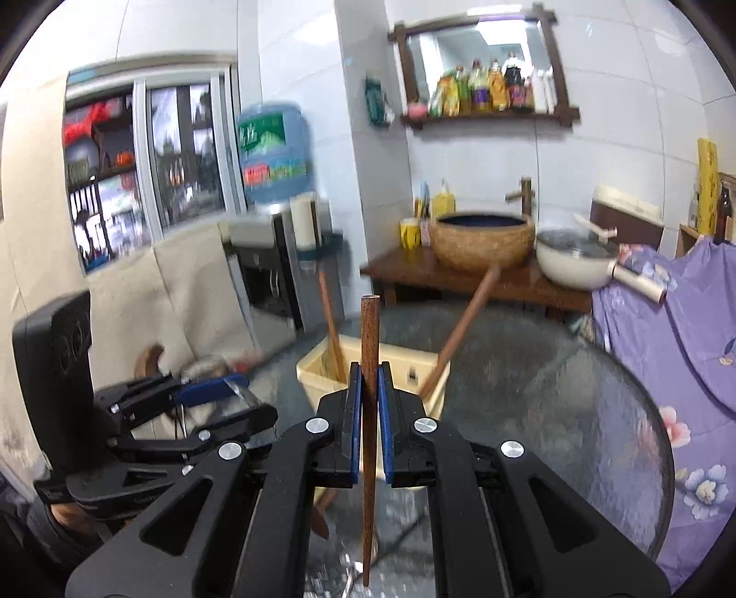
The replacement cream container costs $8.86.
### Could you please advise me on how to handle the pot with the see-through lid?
Hold it steadily by its long handle and keep the lid level, taking care in case it is hot.

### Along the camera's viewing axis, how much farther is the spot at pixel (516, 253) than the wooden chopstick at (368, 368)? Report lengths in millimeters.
Roughly 674 mm.

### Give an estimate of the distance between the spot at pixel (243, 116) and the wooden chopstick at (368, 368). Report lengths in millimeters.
Roughly 1077 mm.

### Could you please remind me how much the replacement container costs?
$8.86

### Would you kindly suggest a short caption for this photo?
A robotic gripper at work in a home with white-tiled walls.

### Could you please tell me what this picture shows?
It shows a black gripper holding a thin brown wooden stick in front of a cream container on a dark, round-edged table, with a water dispenser, a basin and a shelf of bottles behind.

